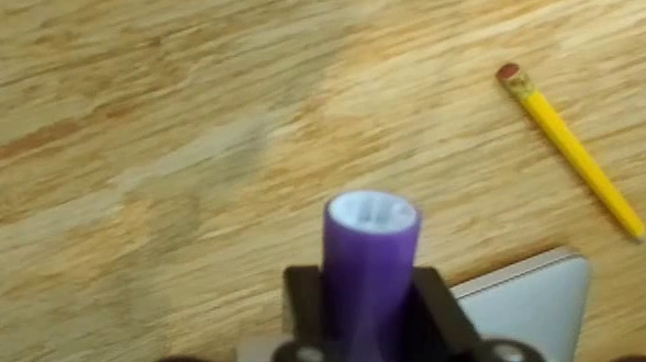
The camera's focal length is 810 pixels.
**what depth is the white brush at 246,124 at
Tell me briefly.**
This photo doesn't show any white brush.

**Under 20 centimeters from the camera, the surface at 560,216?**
No.

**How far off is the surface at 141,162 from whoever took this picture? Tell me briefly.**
25.8 centimeters from the camera.

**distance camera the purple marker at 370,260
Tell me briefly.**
Close to 15.7 centimeters.

